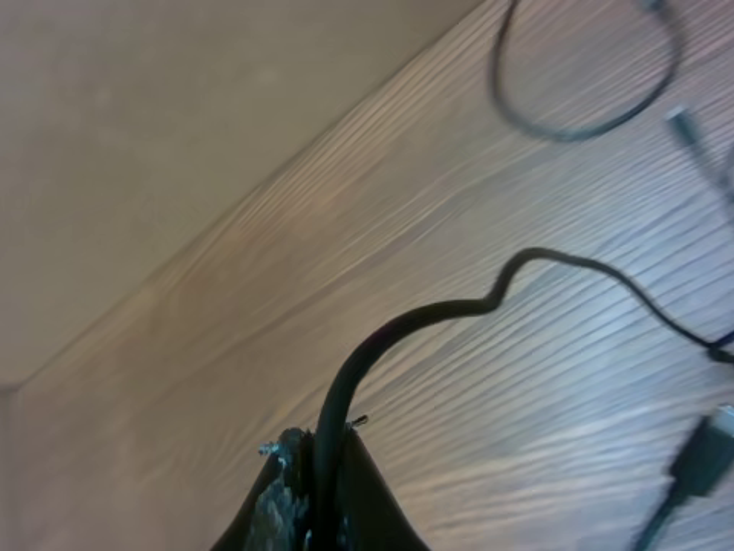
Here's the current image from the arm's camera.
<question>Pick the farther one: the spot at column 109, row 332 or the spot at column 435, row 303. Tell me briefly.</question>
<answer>The spot at column 109, row 332, I'd say.</answer>
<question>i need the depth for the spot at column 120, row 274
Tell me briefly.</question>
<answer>Approximately 679 mm.</answer>
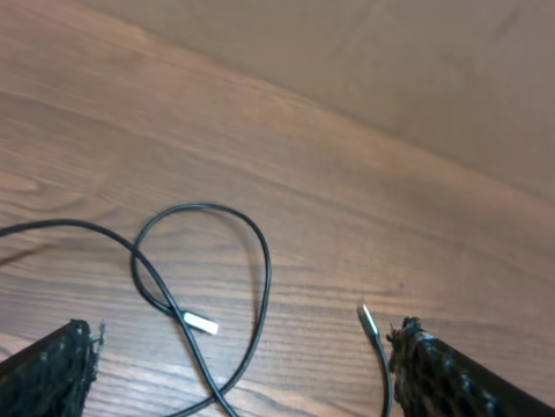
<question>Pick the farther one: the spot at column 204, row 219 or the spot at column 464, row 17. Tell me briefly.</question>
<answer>The spot at column 464, row 17, I'd say.</answer>
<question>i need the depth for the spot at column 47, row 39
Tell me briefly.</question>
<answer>Approximately 387 mm.</answer>
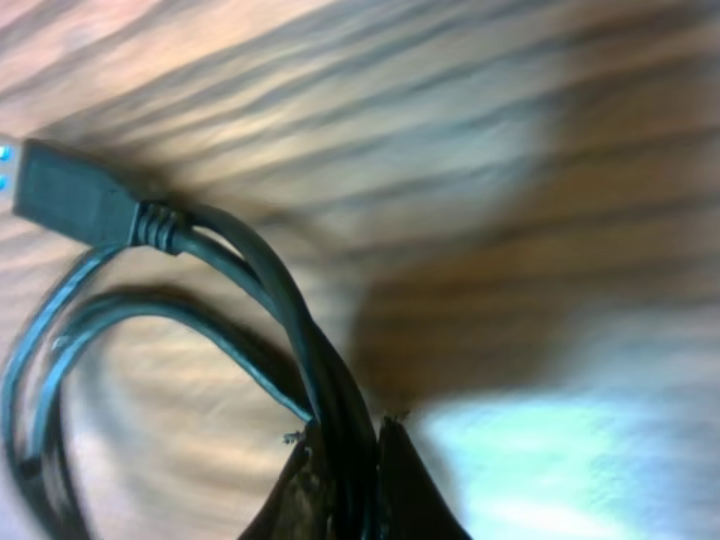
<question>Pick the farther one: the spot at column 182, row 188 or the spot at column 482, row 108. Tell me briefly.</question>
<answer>The spot at column 182, row 188, I'd say.</answer>
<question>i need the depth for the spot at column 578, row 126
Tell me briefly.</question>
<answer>Approximately 72 mm.</answer>
